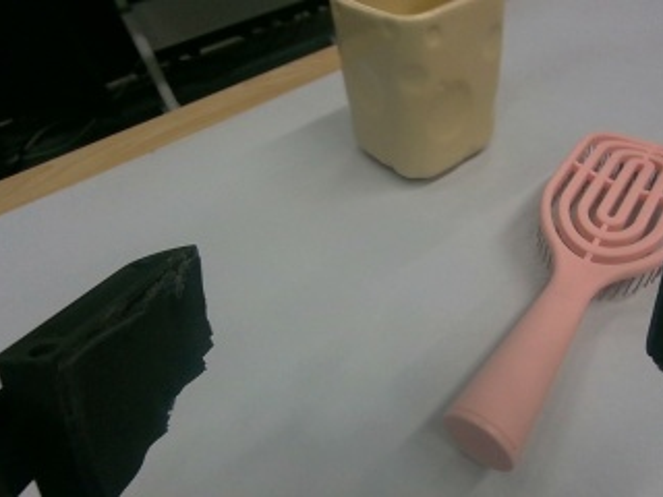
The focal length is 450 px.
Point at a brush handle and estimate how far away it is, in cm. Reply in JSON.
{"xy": [496, 406], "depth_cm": 16.3}
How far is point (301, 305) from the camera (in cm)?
25.0
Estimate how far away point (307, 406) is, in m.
0.210
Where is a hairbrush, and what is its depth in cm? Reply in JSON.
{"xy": [628, 189], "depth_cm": 24.7}
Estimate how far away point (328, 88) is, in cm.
41.7
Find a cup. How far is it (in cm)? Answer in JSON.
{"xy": [419, 46], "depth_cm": 23.7}
